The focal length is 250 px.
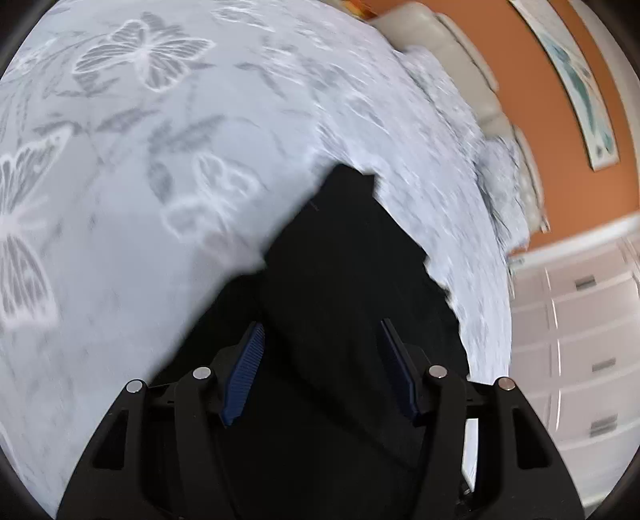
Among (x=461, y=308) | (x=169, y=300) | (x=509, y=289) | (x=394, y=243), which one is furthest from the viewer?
(x=509, y=289)

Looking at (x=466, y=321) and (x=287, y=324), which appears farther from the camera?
(x=466, y=321)

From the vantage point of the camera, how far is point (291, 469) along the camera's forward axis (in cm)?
11.6

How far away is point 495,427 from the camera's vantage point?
0.04 meters

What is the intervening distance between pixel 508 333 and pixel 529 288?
1.22 metres

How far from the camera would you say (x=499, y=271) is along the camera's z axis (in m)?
0.94

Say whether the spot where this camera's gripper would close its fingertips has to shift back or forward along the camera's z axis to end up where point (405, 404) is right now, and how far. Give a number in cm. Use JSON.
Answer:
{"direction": "back", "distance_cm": 6.2}

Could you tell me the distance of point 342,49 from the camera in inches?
15.25

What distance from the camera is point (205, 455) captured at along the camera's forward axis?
0.130 ft

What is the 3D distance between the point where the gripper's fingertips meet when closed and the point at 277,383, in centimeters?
4.6

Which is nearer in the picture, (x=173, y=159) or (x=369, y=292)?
(x=173, y=159)

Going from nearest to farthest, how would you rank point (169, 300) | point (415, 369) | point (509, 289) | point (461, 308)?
point (415, 369) < point (169, 300) < point (461, 308) < point (509, 289)

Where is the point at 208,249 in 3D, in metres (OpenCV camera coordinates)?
(-0.063, -0.006, 0.130)

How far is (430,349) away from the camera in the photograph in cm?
26.0

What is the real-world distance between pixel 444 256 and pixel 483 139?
47.72 inches

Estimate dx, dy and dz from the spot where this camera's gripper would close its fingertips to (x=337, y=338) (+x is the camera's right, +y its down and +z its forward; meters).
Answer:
(0.013, 0.020, 0.039)

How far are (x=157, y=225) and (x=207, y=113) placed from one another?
0.10 meters

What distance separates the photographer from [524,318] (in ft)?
4.88

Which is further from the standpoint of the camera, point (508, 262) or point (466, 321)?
point (508, 262)

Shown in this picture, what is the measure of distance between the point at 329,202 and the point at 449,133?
3.618 ft

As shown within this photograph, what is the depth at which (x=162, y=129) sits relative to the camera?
120 millimetres

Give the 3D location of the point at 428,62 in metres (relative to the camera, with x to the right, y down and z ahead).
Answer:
(0.571, -1.044, 0.883)

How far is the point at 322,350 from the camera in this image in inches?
6.20

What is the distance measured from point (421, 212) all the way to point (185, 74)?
1.195 ft

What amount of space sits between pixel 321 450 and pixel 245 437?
60 millimetres

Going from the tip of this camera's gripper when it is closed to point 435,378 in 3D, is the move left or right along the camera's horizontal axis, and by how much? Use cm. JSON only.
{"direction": "right", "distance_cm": 3.8}

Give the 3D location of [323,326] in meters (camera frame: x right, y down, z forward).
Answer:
(0.002, 0.044, 0.164)
